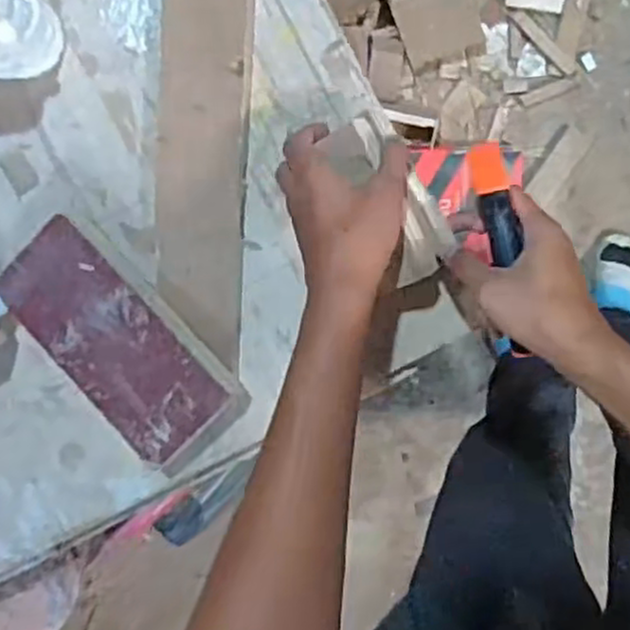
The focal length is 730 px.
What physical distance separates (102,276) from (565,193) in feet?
2.713

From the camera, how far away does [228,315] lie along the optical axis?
1.955 feet

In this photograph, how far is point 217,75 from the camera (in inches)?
21.77

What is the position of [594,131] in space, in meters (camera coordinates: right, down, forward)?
(0.469, -0.310, 1.136)

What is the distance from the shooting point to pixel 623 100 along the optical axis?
3.664 ft

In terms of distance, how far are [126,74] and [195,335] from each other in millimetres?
209

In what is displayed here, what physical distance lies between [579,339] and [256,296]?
0.279m

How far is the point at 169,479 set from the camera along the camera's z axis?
66.6cm

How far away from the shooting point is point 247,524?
16.08 inches

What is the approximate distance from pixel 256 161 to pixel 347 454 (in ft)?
0.832

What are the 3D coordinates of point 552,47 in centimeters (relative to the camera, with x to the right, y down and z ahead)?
(39.2, -44.5, 111.4)

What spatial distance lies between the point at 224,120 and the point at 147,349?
18.0 cm

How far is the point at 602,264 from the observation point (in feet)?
3.796

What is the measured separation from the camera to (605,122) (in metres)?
1.130

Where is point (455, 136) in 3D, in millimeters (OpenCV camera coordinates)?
(238, -305, 1191)

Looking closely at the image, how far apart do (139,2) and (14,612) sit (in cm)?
58.7

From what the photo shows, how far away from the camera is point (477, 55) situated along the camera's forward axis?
1146mm

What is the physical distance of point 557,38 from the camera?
3.635 ft
